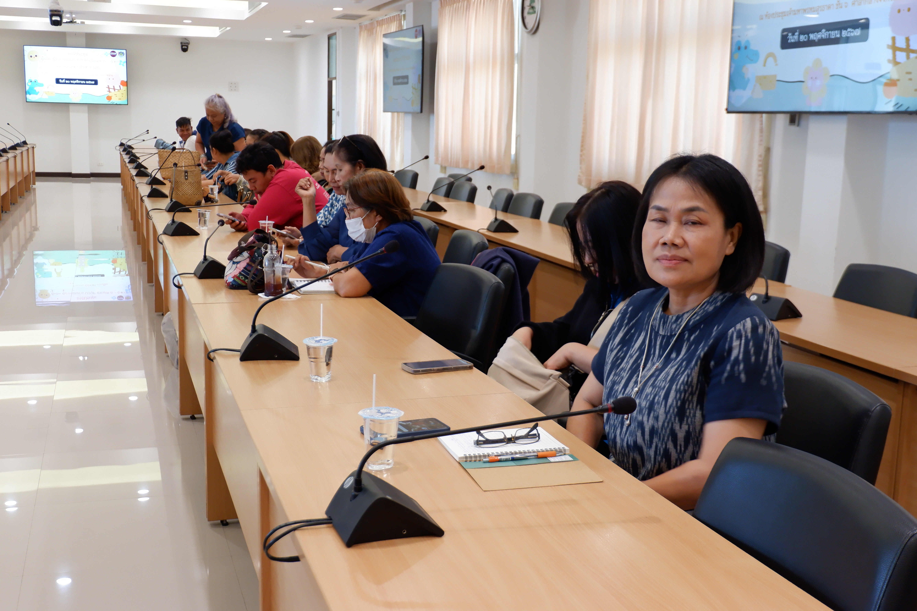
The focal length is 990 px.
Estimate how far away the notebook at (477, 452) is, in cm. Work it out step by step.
Opposite edges: (445, 448), (556, 439)
Real size across the line of sight ~ 20.6 cm
Apparent size = sqrt((556 - 445)**2 + (448 - 439)**2) = 111 px
Depth = focal length * real size / apparent size = 990 * 20.6 / 111 = 183.7 cm
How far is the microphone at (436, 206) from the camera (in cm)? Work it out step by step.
Opposite edges: (420, 208), (484, 165)
Real size across the line of sight ~ 51.0 cm
Apparent size = sqrt((484 - 420)**2 + (208 - 165)**2) = 77 px
Depth = focal length * real size / apparent size = 990 * 51.0 / 77 = 655.7 cm
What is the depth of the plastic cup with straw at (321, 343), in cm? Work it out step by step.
Opposite edges: (322, 306), (310, 379)
Real size across the line of sight ~ 17.0 cm
Apparent size = sqrt((322 - 310)**2 + (379 - 306)**2) = 74 px
Depth = focal length * real size / apparent size = 990 * 17.0 / 74 = 227.4 cm
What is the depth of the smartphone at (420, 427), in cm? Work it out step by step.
Opposite edges: (397, 432), (450, 427)
Real size across the line of sight ~ 10.2 cm
Apparent size = sqrt((450 - 397)**2 + (432 - 427)**2) = 53 px
Depth = focal length * real size / apparent size = 990 * 10.2 / 53 = 190.5 cm
